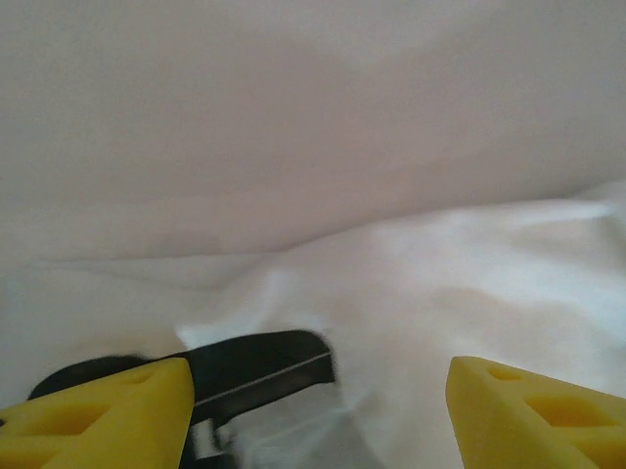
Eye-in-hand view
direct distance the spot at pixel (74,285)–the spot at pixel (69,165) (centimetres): 3.3
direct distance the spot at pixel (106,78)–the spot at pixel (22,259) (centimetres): 5.6
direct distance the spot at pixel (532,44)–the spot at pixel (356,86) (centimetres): 9.5
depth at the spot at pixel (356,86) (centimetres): 13.9
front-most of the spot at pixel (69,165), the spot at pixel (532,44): spot at pixel (69,165)
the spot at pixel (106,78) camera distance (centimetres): 11.1
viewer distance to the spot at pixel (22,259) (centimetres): 10.0
